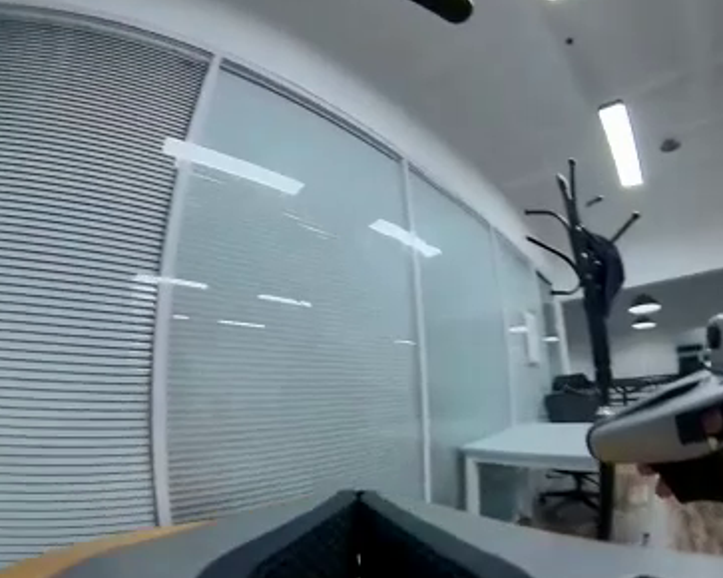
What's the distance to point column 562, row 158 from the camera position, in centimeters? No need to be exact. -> 287 centimeters.
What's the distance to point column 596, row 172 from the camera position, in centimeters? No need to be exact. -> 288 centimeters.
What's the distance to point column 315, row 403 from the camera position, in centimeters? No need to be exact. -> 95 centimeters.
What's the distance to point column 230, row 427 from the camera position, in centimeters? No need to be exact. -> 74 centimeters.
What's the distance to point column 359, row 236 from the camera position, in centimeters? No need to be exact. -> 130 centimeters.
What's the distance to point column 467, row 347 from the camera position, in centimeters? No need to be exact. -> 170 centimeters.
